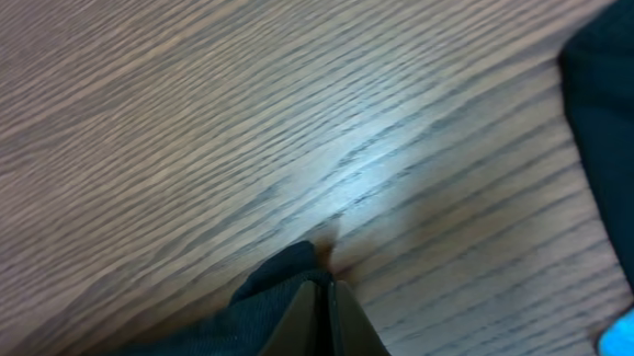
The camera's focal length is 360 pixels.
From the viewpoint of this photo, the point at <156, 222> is 0.187 meters away.
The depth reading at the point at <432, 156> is 0.154 meters.
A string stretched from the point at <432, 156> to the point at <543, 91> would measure 0.052 meters.
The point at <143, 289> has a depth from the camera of 0.188 meters.
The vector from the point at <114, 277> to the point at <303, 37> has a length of 0.160 meters.
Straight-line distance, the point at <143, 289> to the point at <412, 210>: 0.144 meters.
